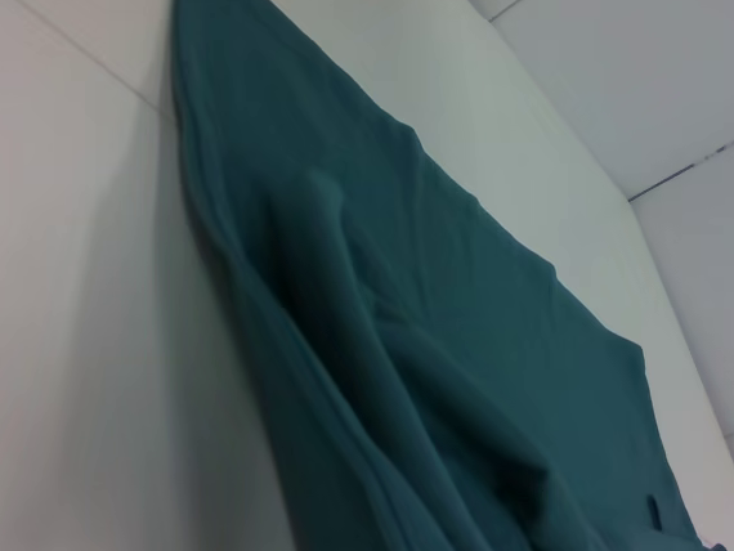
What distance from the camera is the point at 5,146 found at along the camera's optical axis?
8.98 inches

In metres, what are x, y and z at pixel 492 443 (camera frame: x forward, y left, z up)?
(0.335, -0.053, -0.072)

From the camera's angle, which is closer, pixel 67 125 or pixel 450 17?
pixel 67 125

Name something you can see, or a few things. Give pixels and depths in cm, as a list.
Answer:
- shirt (429, 363): 32.5 cm

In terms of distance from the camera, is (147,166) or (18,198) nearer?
(18,198)

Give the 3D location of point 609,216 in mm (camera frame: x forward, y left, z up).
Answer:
(956, -290, 70)

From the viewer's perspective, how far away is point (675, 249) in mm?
1047

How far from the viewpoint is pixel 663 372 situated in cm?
80.3

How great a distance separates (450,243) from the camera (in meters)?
0.48

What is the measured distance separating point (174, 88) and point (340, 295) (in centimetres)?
10.9

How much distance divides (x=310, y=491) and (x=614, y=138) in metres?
0.90

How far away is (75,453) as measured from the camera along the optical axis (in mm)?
198

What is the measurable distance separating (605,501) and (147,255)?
34.7 cm

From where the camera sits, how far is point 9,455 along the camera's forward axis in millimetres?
184

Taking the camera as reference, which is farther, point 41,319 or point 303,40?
point 303,40

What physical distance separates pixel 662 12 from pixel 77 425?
2.907 feet

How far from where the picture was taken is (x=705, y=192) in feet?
3.45

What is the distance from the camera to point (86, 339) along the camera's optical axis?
0.22 meters
